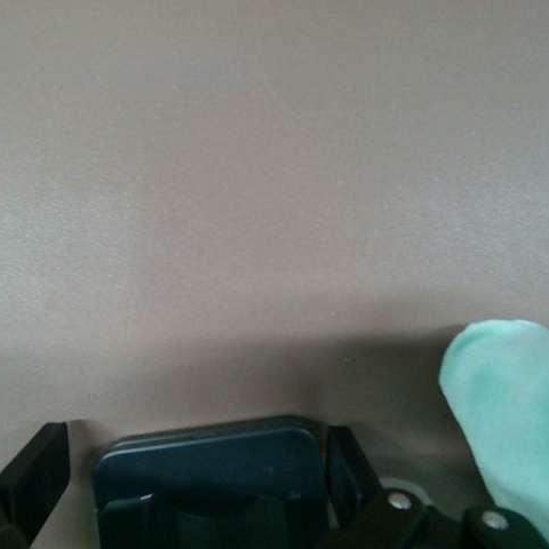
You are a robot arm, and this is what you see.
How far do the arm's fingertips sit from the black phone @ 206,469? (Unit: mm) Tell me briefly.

Close to 23 mm.

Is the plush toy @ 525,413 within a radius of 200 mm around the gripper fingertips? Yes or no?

yes

